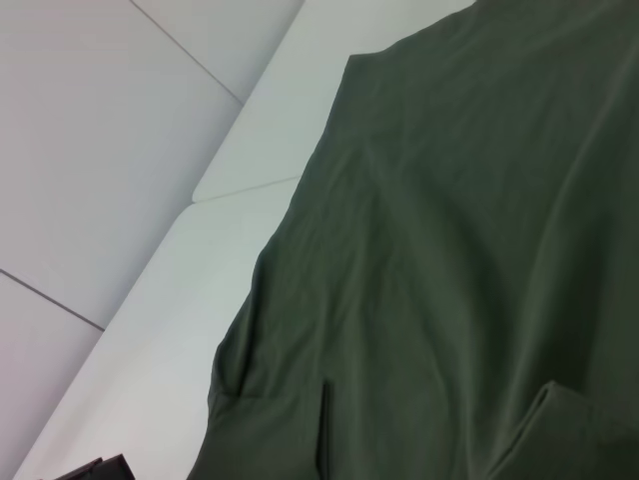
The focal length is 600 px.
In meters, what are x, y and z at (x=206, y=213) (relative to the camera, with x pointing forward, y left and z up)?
(0.766, 0.150, 0.037)

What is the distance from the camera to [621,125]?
0.351 meters

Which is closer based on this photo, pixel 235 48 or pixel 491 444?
pixel 491 444

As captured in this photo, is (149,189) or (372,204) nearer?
(372,204)

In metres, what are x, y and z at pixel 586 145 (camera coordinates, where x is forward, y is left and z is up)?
(0.359, -0.154, 0.057)

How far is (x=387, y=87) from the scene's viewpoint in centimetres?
59.1

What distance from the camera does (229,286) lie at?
597 mm

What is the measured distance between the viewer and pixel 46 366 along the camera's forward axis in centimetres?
74.4

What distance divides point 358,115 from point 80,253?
41.3 centimetres

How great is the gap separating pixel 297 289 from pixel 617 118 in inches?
10.31

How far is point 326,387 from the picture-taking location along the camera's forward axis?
39.6cm

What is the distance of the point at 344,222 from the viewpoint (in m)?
0.501

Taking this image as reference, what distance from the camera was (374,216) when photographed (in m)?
0.472

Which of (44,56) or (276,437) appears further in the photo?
(44,56)

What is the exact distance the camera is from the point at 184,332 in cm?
60.8

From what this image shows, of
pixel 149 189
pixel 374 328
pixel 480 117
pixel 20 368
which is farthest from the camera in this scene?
pixel 149 189

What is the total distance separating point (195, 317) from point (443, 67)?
33.8 cm

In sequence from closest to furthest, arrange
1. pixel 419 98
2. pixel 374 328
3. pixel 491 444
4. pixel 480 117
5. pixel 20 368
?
pixel 491 444, pixel 374 328, pixel 480 117, pixel 419 98, pixel 20 368

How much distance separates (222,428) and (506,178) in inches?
10.31

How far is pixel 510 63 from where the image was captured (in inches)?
18.51

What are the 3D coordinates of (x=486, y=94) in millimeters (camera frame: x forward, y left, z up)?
(467, -124, 114)

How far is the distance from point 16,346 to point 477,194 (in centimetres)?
58.9

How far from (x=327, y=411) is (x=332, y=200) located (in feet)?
0.697
